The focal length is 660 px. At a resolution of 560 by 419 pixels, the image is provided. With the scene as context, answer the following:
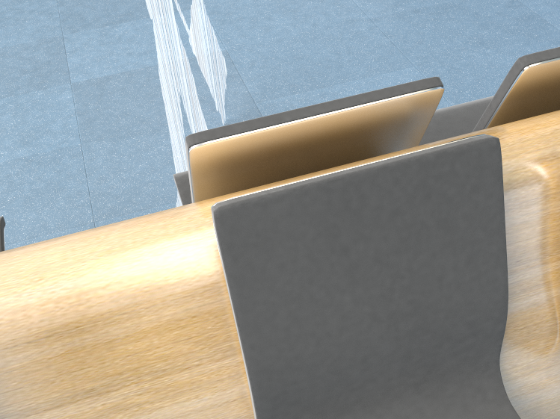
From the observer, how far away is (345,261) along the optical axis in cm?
109

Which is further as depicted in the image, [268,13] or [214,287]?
[268,13]

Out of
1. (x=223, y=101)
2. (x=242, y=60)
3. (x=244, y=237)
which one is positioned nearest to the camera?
(x=244, y=237)

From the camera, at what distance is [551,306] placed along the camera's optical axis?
1.34 metres

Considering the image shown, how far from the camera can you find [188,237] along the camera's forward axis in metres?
1.12

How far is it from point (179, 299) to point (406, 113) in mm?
554

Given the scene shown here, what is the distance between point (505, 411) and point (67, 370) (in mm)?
824

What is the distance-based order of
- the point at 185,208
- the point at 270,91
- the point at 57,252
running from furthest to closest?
the point at 270,91 → the point at 185,208 → the point at 57,252

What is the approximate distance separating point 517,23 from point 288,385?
102 inches

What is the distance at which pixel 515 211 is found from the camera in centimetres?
124

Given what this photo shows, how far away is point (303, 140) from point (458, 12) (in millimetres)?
2368

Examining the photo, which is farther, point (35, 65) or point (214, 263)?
point (35, 65)

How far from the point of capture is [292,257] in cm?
107

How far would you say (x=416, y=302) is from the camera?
1156 millimetres

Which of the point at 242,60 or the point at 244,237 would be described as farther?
the point at 242,60

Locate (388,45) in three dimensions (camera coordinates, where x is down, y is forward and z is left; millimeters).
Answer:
(-759, 3094, -502)

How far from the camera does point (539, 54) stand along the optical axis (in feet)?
4.19

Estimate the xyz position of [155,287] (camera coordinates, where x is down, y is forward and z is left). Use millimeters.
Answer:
(129, 1094, 207)

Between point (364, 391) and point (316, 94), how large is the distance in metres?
1.80

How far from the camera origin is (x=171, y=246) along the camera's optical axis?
3.65 ft

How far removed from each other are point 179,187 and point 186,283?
0.73 m

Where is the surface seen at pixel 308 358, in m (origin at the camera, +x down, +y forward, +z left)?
(0.25, 1.14, -0.05)

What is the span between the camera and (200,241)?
1.12 m
